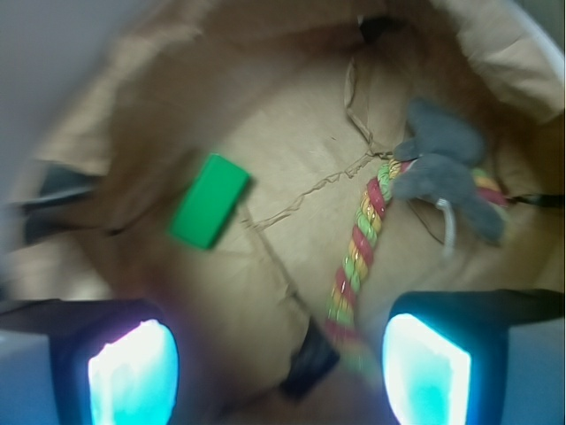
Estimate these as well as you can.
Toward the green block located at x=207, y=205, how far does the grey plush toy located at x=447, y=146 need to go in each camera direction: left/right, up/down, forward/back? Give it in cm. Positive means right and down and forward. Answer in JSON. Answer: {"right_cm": -13.8, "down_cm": 3.1, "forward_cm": 3.6}
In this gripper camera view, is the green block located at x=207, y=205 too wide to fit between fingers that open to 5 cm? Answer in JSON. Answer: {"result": false}
